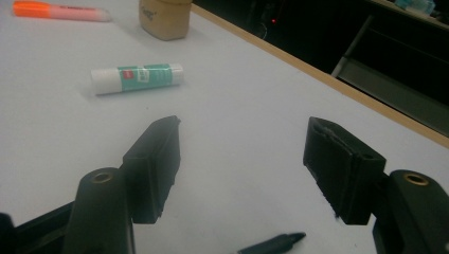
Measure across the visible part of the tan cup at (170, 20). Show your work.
True span ≈ 7.6 cm
Opposite edges: (140, 20), (189, 20)
Span in the image = 189 − 140 = 49 px
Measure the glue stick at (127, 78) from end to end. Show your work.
True span ≈ 9.4 cm
Opposite edges: (92, 82), (182, 72)
Span in the image = √((182 − 92)² + (82 − 72)²) = 91 px
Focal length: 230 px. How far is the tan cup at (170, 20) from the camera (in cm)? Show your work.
Distance = focal length × true span ÷ span in the image = 230 × 7.6 ÷ 49 = 35.7 cm
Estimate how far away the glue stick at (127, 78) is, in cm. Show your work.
Distance = focal length × true span ÷ span in the image = 230 × 9.4 ÷ 91 = 23.8 cm
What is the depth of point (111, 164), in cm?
18.0
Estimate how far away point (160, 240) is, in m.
0.15
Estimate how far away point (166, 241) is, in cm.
14.9
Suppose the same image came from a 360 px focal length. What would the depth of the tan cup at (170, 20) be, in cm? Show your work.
Distance = focal length × true span ÷ span in the image = 360 × 7.6 ÷ 49 = 55.8 cm
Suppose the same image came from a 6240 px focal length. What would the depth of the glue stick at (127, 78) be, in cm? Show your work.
Distance = focal length × true span ÷ span in the image = 6240 × 9.4 ÷ 91 = 644.6 cm
